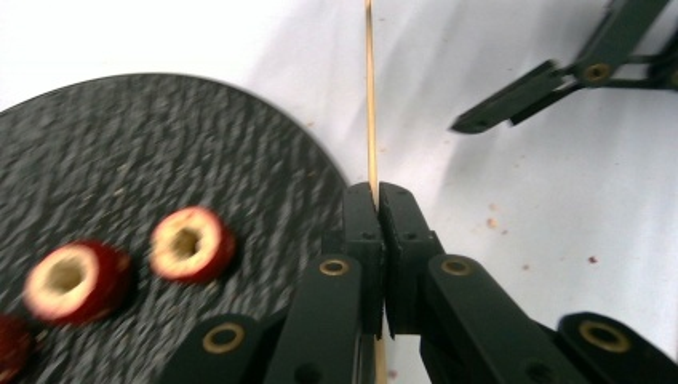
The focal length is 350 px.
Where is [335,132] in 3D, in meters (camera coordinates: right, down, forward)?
(-0.002, -0.030, 0.176)

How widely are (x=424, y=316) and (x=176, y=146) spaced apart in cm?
13.3

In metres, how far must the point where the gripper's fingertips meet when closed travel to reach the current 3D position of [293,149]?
0.05

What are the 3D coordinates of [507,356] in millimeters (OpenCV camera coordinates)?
(24, 23, 49)

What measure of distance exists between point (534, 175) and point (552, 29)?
0.313ft

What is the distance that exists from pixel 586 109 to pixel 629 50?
78 millimetres

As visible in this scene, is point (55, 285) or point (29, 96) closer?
point (55, 285)

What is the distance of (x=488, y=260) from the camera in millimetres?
150

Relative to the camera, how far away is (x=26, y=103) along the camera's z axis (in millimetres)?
158

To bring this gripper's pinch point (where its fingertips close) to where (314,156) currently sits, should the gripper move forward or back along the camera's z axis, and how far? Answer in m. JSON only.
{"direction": "forward", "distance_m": 0.032}

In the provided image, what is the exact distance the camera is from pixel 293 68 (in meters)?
0.19

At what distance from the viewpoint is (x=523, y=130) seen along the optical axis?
0.17m

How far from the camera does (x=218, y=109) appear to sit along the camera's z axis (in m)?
0.16

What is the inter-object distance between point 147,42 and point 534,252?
23.3 centimetres

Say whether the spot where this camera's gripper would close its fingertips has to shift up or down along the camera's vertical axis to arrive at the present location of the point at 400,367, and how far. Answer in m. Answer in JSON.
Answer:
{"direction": "down", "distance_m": 0.061}

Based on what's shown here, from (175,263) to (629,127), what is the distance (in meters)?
0.22

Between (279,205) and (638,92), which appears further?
(638,92)

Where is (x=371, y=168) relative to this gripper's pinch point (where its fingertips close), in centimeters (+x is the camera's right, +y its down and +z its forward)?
(0.5, -1.8, 4.7)

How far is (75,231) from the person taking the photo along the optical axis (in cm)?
14.8

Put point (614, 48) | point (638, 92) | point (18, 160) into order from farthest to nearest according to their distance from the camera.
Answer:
point (638, 92), point (18, 160), point (614, 48)

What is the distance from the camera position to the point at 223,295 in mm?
137

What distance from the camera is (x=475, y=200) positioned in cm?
16.0

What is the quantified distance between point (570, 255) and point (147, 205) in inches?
7.29

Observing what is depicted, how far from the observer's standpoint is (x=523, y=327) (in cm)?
5.4

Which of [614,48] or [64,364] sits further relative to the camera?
[64,364]

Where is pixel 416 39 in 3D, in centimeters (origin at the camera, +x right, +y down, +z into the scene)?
(4.4, -8.7, 19.7)

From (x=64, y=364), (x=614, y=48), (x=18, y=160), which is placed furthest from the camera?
(x=18, y=160)
